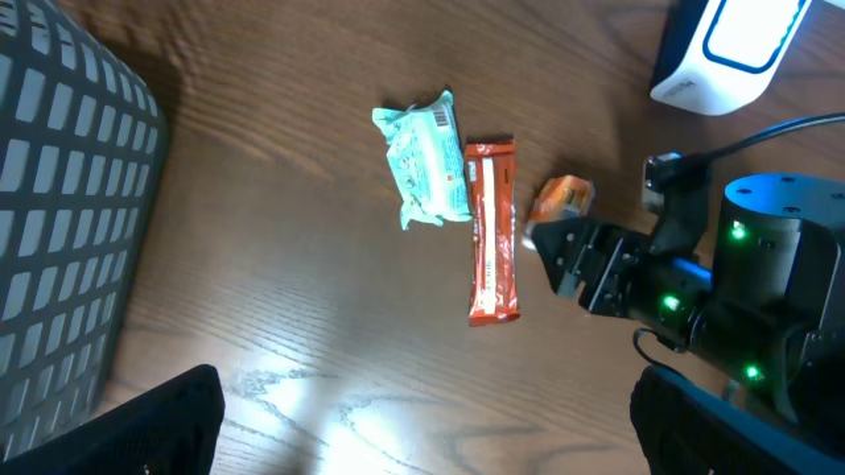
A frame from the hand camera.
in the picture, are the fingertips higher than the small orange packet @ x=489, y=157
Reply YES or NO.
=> NO
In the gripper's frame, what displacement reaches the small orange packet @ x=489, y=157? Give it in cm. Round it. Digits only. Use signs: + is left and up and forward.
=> -6, -4, 33
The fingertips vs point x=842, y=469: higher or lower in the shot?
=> higher
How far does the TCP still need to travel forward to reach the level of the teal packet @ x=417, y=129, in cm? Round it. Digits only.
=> 32
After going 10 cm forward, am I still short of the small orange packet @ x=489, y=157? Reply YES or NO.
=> YES
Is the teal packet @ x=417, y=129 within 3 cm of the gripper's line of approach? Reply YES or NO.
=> YES
